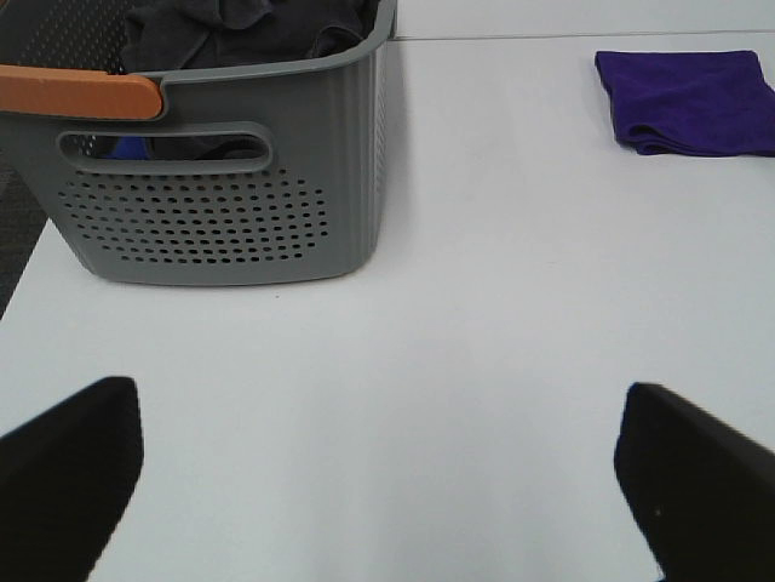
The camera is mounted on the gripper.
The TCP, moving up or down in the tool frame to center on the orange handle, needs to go 5 centimeters up.
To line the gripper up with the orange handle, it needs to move 15 centimeters left.
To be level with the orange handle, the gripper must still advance 22 centimeters.
